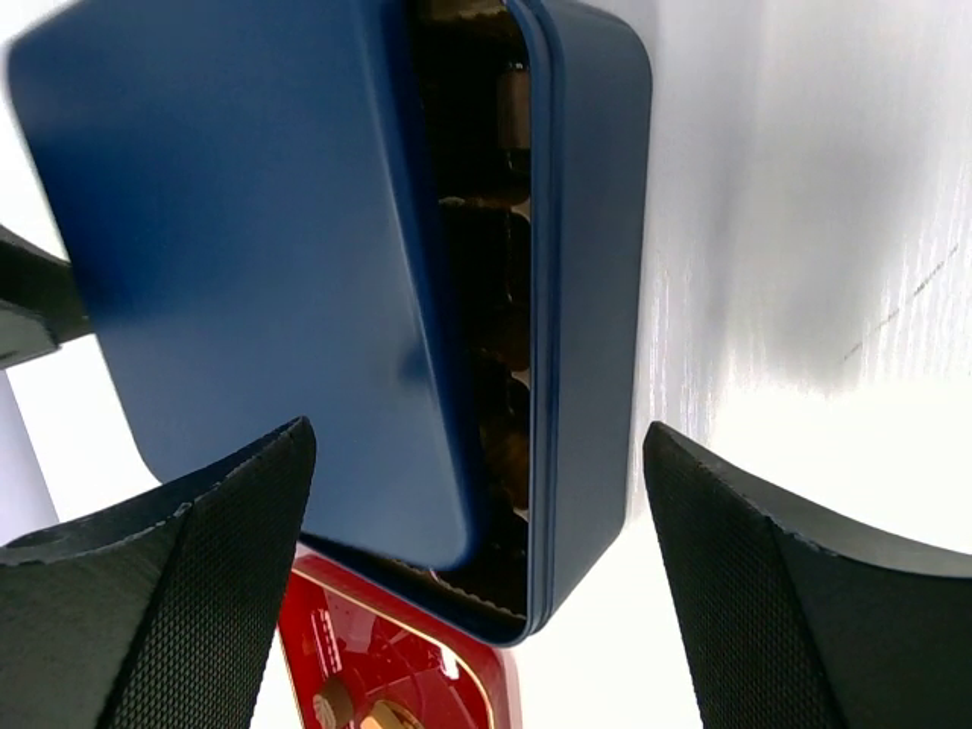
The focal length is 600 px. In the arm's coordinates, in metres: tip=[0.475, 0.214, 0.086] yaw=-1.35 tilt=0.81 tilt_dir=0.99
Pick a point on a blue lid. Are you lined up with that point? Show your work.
Blue lid: pixel (231, 152)
Spot straight below the gripper: (597, 367)
Gap right in the picture ≈ -0.077 m
Gap up in the picture ≈ 0.068 m
Picture right, in the arm's axes = (cos(yaw), sin(yaw)) = (cos(-1.35), sin(-1.35)) = (0.219, -0.976)
Picture up, in the arm's axes = (-sin(yaw), cos(yaw)) = (0.976, 0.219)
Move = gap right × picture right + gap up × picture up = -0.077 × (0.219, -0.976) + 0.068 × (0.976, 0.219) = (0.050, 0.090) m
Target = tip + move = (0.475, 0.214) + (0.050, 0.090) = (0.525, 0.304) m
Distance to move = √(0.050² + 0.090²) = 0.103 m
Lined up (within 0.02 m)? 0.103 ≥ 0.02, so no
